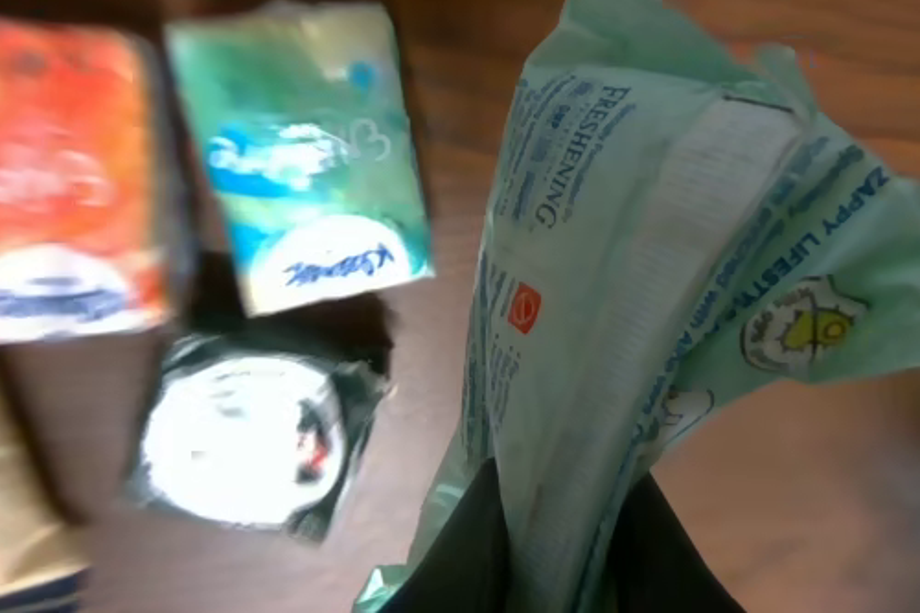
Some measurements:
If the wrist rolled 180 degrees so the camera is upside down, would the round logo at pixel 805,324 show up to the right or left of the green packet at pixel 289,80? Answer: left
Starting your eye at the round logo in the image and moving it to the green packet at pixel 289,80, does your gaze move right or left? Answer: left
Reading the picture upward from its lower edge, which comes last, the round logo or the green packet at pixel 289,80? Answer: the green packet
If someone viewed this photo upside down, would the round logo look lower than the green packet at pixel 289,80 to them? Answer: no
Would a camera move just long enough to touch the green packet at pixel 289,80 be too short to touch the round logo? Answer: no
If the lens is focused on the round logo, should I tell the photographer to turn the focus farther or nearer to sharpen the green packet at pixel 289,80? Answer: farther
